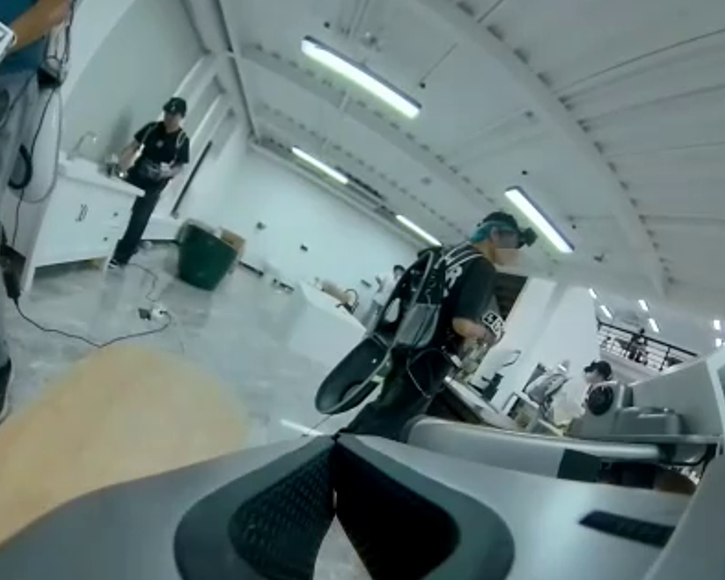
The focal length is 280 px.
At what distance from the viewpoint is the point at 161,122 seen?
1.897 meters

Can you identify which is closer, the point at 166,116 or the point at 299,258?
the point at 166,116

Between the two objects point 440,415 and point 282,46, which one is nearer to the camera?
point 440,415

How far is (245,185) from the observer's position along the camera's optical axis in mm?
4546

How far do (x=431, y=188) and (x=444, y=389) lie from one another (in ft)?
12.397

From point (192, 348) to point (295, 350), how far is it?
126.9 centimetres

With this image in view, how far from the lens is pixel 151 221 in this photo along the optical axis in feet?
10.119

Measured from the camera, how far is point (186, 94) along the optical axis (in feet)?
8.091

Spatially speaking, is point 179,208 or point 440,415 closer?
point 440,415

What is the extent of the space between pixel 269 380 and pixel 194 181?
12.943 ft

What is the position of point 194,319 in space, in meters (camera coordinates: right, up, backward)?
(-1.487, -0.262, -2.197)

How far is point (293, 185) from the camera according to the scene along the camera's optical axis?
15.299 feet

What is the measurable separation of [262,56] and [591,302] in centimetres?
611.7

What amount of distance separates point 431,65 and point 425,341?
2297mm

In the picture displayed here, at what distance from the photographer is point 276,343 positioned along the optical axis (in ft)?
9.232

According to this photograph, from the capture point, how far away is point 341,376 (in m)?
1.363

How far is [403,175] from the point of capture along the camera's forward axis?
4472 millimetres

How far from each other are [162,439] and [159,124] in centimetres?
266.5

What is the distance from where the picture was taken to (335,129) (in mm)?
3964

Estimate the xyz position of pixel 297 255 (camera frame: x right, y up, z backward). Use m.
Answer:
(-1.159, 0.630, -4.841)

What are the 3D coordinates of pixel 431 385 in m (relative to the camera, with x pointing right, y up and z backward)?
(0.316, -0.430, -1.212)

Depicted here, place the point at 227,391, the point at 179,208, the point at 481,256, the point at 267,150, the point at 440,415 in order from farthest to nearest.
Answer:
the point at 267,150
the point at 179,208
the point at 440,415
the point at 481,256
the point at 227,391

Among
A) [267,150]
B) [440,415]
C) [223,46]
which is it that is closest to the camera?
[440,415]
